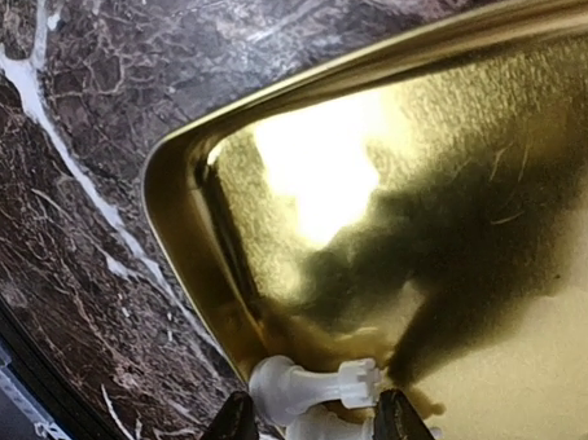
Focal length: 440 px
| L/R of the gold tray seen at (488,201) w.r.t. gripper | Right. |
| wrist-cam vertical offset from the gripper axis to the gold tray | Up 2.1in. |
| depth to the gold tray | 2.8in. |
